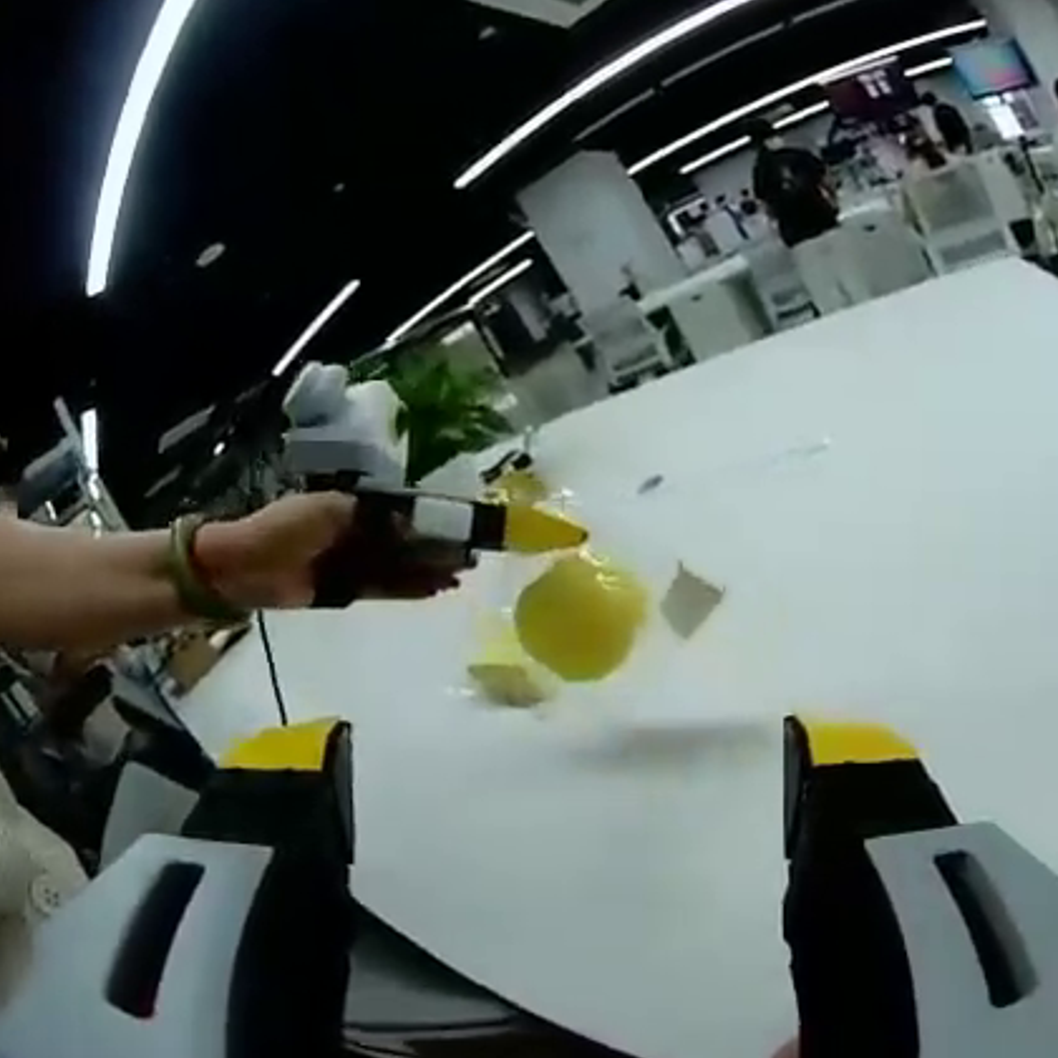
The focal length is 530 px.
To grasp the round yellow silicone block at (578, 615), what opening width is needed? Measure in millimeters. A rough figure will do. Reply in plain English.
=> Maybe 73 millimeters.
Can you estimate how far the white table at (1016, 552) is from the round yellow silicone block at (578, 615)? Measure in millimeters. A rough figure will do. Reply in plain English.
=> Roughly 306 millimeters.
